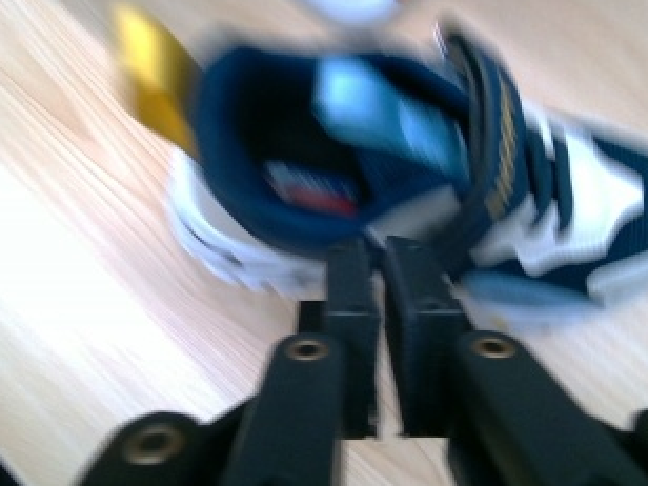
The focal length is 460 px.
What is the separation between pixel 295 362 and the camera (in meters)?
0.068

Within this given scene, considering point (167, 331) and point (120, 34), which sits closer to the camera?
point (167, 331)

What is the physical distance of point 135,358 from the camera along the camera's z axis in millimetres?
204

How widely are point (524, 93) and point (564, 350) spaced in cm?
13.4

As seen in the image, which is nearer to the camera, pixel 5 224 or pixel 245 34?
pixel 5 224

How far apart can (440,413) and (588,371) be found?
0.168 metres

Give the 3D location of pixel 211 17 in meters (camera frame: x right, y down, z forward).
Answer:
(-0.061, -0.122, 0.248)

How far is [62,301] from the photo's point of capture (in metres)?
0.210

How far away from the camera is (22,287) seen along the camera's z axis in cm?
21.2

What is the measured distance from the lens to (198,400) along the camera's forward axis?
20.1cm

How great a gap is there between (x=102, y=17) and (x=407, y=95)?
19.3cm

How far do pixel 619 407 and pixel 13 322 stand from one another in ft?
0.911

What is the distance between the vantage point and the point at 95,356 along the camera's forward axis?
20.4cm

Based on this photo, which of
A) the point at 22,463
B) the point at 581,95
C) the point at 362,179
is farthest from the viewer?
the point at 581,95

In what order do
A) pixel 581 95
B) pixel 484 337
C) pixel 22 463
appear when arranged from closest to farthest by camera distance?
pixel 484 337 → pixel 22 463 → pixel 581 95

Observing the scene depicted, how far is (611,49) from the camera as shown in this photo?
24.8 cm

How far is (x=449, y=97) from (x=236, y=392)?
0.148m

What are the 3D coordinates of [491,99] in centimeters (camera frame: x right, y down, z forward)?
(4.9, -4.2, 13.1)

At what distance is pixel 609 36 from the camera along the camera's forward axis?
0.821 ft

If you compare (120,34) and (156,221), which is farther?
(120,34)

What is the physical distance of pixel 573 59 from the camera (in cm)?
24.7

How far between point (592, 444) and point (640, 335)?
0.203 metres

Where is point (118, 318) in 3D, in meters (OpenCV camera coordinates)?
(-0.093, 0.034, 0.209)
